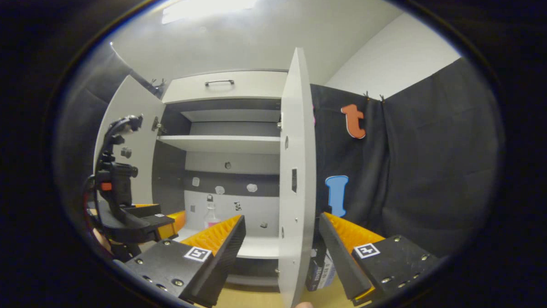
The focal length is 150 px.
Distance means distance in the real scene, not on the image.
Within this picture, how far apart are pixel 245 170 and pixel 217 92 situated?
42.3cm

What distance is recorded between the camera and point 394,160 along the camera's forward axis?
66.1cm

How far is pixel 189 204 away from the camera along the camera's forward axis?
2.034 feet

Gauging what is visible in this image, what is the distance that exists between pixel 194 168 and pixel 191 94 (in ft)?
1.330

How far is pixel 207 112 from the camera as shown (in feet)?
1.808

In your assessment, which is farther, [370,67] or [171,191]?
[370,67]

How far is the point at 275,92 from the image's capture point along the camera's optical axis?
1.454 feet

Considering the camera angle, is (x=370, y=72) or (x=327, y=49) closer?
(x=370, y=72)

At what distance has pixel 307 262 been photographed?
15.2 cm

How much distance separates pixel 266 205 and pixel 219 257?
25.23 inches

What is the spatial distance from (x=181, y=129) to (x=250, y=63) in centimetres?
133.8

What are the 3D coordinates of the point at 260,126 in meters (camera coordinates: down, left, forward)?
(-0.149, 0.060, 0.685)

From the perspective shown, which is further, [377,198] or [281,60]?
[281,60]

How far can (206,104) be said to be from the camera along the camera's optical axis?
18.37 inches

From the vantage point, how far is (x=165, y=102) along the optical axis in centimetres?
41.1

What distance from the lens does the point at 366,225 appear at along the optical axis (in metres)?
0.679

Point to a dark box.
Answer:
(320,268)

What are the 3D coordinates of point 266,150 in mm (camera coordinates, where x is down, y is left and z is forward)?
(-16, 27, 600)
